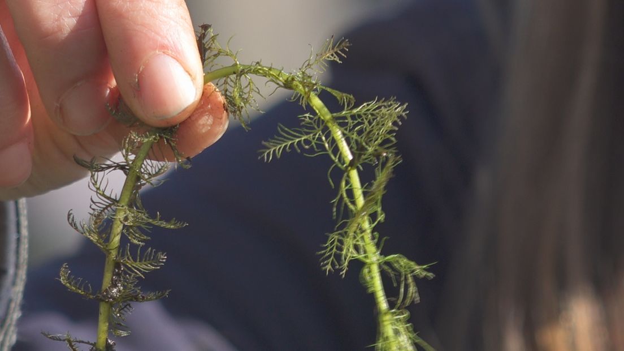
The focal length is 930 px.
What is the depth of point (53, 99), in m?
0.201
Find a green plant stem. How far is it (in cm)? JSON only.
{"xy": [351, 174], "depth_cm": 15.7}
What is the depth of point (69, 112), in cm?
19.8
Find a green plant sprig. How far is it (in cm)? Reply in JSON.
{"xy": [118, 227], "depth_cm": 15.8}
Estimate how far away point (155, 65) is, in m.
0.183
